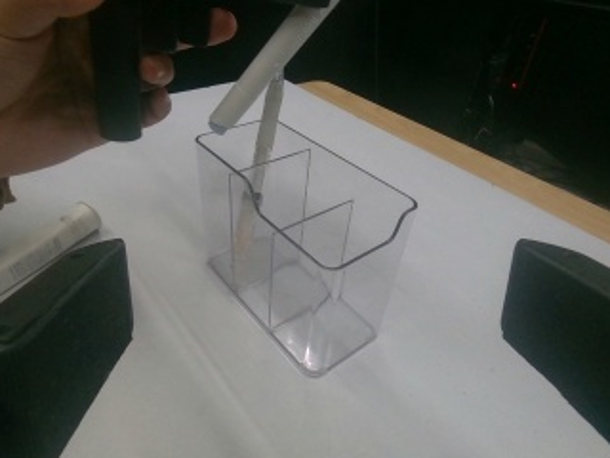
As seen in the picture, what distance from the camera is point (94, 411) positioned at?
0.210 metres

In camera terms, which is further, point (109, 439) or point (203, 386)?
point (203, 386)

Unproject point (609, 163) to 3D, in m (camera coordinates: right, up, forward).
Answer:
(1.144, 0.249, 1.650)

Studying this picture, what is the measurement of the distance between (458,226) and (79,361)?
35.6 cm

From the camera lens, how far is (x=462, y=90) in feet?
5.036

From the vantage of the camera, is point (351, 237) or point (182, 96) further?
point (182, 96)

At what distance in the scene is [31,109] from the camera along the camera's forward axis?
212 mm

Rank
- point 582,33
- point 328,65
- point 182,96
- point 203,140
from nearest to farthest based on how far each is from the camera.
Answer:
point 203,140
point 182,96
point 328,65
point 582,33

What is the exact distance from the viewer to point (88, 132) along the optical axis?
23.0 cm

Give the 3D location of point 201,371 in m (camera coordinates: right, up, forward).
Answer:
(-0.061, -0.083, 0.237)

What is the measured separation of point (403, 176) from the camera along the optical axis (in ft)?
1.447

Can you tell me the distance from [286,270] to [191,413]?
92mm

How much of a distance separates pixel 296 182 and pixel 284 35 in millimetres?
106

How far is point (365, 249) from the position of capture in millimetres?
249

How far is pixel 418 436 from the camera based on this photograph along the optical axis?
0.726 feet

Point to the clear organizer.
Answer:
[302,262]

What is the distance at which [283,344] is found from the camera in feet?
0.822

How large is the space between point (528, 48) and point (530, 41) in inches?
1.16
